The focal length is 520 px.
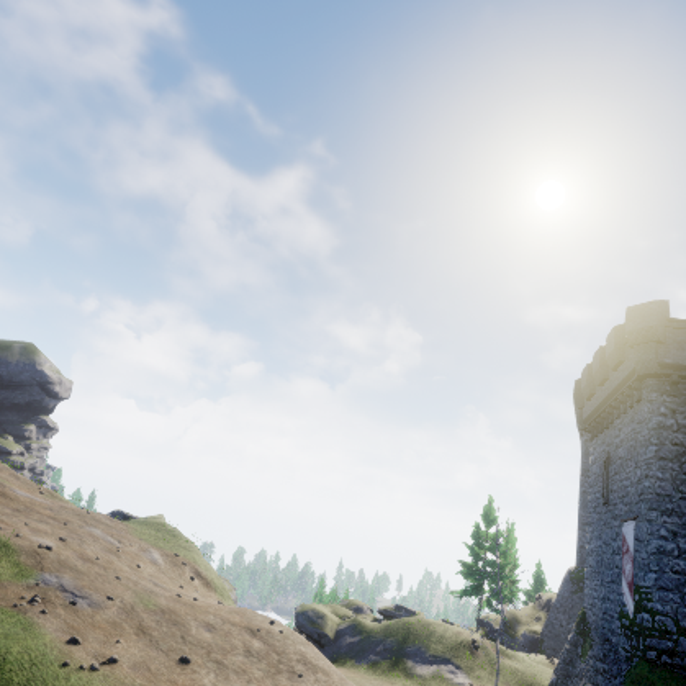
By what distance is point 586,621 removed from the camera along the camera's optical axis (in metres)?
25.4

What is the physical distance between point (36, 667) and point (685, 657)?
2038 cm

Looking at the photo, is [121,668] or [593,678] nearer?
[121,668]

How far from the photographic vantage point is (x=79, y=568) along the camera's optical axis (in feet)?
61.9

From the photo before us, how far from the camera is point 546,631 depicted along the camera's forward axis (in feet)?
139

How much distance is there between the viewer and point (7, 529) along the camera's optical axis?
1964 centimetres

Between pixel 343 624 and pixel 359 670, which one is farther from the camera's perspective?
pixel 343 624

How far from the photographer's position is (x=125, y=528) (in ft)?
89.8

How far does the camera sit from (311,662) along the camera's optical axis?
17532 mm

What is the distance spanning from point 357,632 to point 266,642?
17893 mm

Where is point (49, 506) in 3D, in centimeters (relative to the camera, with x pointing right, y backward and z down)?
(-1420, -2632, 818)

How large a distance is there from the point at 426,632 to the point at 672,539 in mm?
17174

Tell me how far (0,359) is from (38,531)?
228 ft

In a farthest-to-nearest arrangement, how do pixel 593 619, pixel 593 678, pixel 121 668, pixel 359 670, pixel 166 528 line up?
pixel 166 528 > pixel 359 670 > pixel 593 619 > pixel 593 678 > pixel 121 668

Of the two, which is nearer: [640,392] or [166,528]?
[640,392]

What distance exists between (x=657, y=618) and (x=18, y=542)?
23.1m

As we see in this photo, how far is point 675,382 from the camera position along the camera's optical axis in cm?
2075

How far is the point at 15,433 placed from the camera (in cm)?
8173

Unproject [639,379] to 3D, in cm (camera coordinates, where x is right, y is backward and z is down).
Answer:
(1302, -2186, 165)

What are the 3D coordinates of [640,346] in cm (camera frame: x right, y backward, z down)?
(1290, -2165, 22)

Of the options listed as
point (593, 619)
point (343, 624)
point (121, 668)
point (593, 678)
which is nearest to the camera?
point (121, 668)

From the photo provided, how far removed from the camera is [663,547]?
61.3ft

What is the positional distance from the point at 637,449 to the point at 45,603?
22525mm
